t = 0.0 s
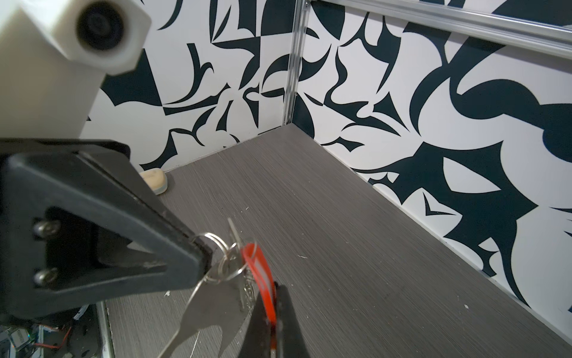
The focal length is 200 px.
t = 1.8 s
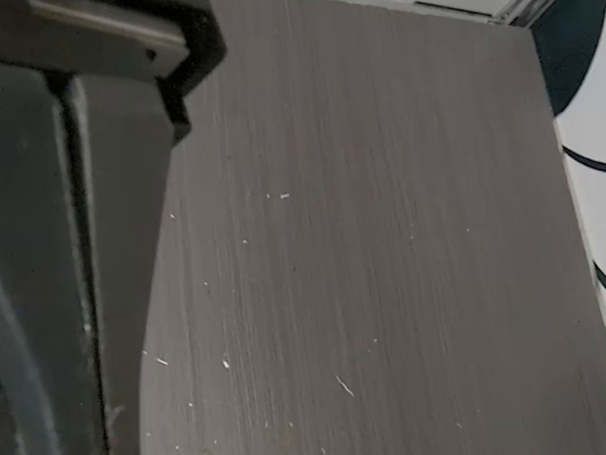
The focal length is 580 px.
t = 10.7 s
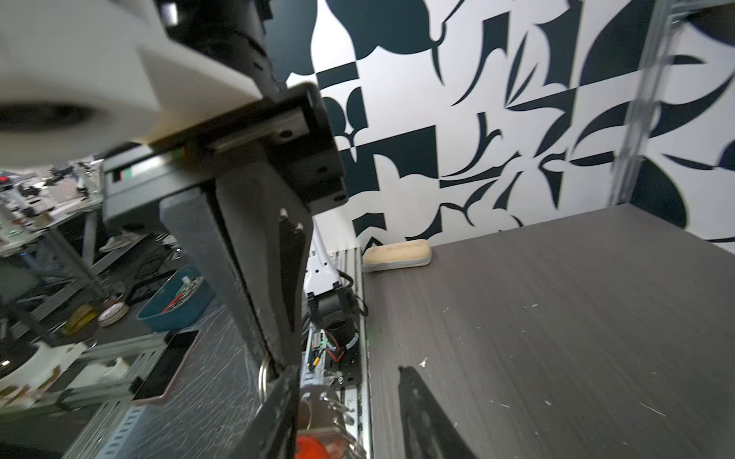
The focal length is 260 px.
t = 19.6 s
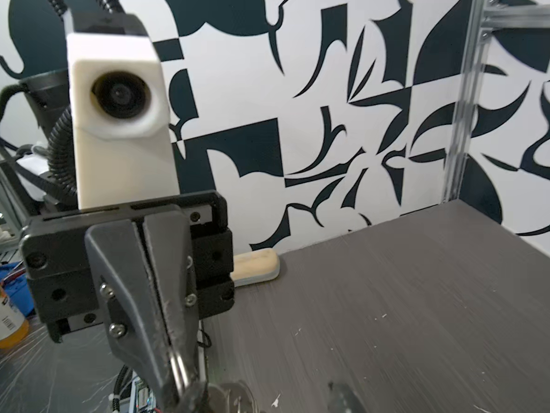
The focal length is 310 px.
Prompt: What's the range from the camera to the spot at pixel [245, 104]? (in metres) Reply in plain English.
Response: About 0.661 meters.

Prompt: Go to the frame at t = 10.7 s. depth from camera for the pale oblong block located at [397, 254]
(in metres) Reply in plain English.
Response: Its depth is about 0.682 meters.

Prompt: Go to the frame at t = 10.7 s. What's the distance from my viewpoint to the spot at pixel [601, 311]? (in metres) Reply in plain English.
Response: Maybe 0.456 meters.

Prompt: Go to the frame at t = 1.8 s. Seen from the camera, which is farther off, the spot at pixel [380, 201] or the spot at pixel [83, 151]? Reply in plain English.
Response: That's the spot at pixel [380, 201].

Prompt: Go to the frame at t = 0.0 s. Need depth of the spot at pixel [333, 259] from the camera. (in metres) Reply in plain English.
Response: It's 0.474 meters away.

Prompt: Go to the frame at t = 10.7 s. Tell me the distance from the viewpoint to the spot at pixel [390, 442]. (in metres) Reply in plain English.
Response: About 0.376 meters from the camera.

